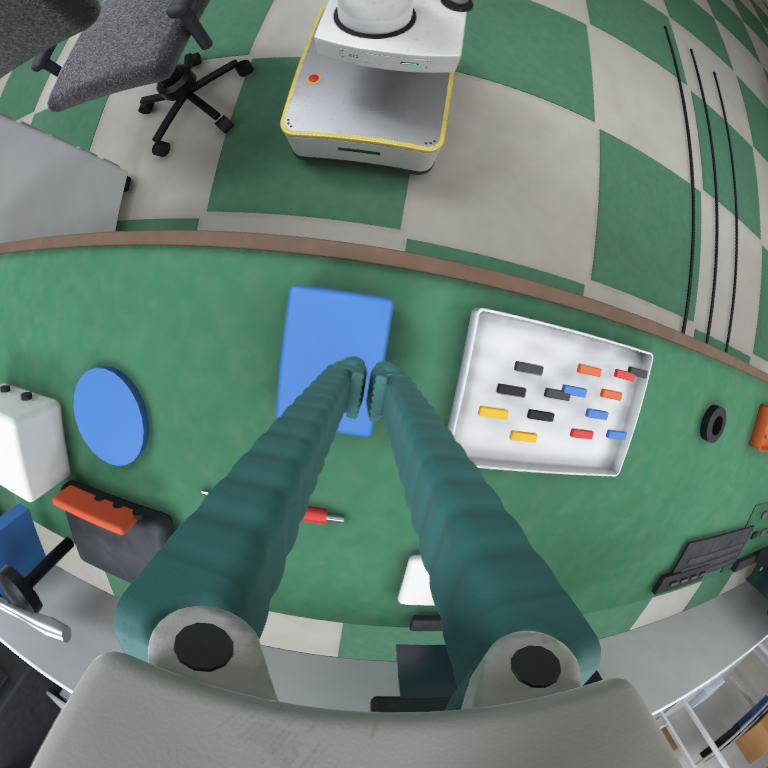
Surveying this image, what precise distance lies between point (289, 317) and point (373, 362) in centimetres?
11.7

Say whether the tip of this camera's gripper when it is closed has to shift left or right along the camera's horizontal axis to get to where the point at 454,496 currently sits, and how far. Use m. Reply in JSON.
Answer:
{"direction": "right", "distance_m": 0.038}

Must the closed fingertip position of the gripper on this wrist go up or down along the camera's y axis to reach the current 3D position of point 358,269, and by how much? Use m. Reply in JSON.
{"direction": "up", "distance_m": 0.168}

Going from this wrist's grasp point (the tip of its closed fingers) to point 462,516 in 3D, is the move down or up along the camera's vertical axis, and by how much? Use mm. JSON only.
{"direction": "down", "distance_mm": 36}

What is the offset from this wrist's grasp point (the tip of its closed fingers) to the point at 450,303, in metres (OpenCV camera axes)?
(0.113, -0.122, 0.196)

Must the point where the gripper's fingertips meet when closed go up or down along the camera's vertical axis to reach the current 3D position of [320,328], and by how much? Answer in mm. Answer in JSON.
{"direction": "up", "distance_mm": 70}

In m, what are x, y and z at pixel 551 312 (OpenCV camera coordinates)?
(0.269, -0.115, 0.506)

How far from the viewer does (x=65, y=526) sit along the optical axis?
57.2cm

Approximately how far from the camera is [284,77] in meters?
1.008

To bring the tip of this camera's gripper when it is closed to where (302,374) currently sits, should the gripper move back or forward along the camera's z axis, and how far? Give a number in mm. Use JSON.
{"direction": "forward", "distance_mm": 120}

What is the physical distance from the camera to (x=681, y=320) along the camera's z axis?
1.310 m

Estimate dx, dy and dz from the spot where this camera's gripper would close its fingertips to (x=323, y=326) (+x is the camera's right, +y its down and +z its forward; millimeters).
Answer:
(-58, -72, 108)

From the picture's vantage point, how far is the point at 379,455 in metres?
0.547

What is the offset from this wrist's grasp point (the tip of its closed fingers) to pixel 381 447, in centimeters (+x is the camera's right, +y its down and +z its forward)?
(1.1, 9.7, 24.2)

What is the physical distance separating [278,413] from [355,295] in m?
0.178

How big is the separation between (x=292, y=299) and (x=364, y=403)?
0.512 ft

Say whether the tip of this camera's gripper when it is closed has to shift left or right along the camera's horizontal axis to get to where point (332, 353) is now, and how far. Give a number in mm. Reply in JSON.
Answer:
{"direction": "left", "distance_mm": 47}

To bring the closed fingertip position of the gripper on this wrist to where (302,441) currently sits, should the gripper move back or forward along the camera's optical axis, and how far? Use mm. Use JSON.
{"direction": "back", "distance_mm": 173}

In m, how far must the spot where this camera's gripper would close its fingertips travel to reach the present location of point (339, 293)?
0.155

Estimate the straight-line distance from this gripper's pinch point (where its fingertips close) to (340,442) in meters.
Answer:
0.259
